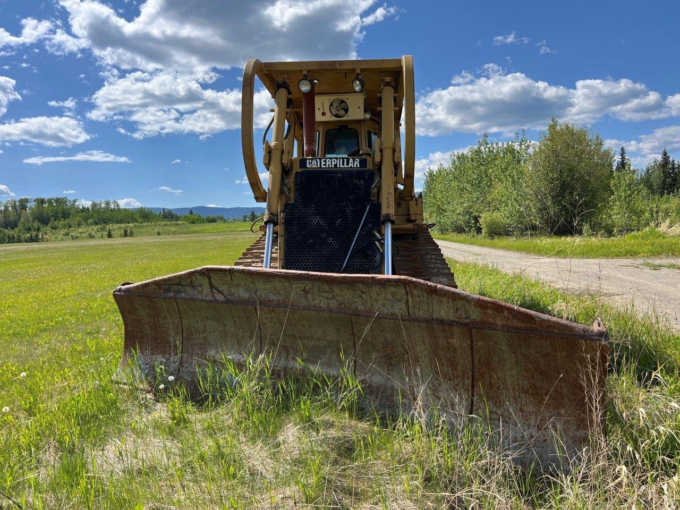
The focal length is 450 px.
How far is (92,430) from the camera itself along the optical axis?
2947 millimetres

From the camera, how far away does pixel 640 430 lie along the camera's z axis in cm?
262

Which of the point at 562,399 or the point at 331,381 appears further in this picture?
the point at 331,381

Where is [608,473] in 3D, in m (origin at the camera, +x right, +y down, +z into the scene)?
(1.34, 1.09, 2.27)

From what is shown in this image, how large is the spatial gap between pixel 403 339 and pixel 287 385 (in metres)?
0.98

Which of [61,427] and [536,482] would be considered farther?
[61,427]

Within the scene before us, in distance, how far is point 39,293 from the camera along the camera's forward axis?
40.0 ft

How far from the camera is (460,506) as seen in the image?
220 cm

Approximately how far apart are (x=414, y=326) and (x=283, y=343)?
1.06 meters

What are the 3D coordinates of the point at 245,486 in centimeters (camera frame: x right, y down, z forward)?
(-48, 119, 232)

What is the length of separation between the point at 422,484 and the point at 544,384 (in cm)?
87

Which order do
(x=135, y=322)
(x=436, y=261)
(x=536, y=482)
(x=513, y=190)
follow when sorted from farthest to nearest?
(x=513, y=190) > (x=436, y=261) > (x=135, y=322) > (x=536, y=482)

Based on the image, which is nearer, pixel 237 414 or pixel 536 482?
pixel 536 482

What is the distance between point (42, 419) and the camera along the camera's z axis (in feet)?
10.4

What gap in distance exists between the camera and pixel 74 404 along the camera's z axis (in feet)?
10.6

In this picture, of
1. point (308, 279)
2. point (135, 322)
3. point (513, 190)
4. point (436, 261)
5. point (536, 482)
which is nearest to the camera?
point (536, 482)

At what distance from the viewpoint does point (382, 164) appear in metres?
5.11

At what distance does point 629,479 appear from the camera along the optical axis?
221cm

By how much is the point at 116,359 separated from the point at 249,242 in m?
34.6

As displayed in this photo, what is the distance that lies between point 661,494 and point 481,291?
5.18 metres

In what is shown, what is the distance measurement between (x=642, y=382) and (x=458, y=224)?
38516 millimetres

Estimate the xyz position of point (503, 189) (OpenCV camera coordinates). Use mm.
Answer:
(11318, -4531, 31328)

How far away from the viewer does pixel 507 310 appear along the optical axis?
243 cm
